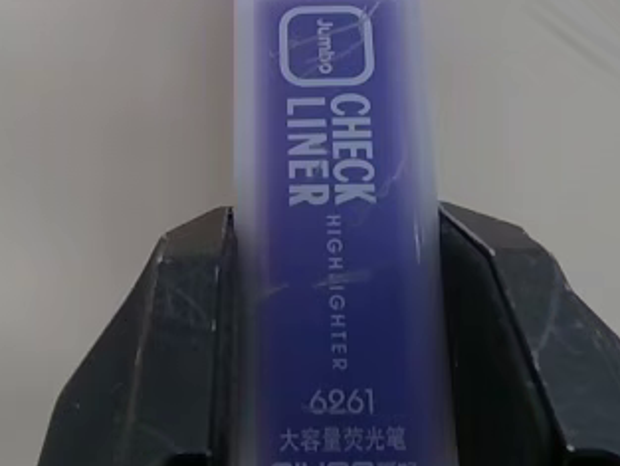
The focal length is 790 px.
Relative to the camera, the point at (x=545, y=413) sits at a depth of 2.5 inches.
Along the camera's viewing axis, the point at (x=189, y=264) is 3.1 inches out.
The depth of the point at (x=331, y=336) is 3.2 inches.
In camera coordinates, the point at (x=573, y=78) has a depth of 4.6 inches.
